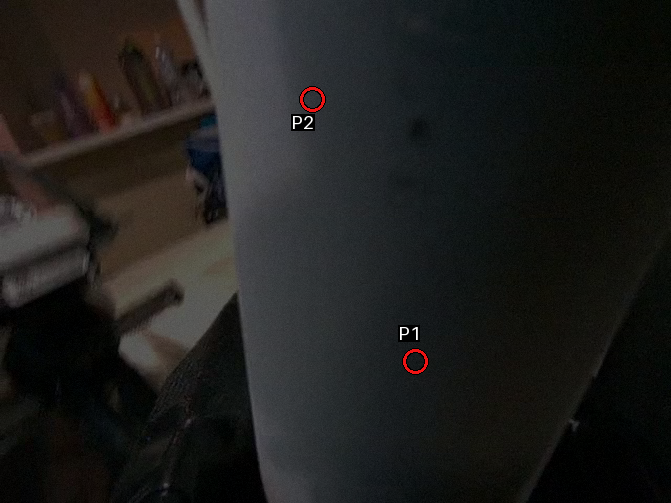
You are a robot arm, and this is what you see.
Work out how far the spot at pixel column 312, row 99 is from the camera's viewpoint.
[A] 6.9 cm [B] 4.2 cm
B
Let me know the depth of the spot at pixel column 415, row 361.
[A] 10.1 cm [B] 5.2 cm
B
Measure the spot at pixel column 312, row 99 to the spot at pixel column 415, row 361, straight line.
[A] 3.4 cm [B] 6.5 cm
A
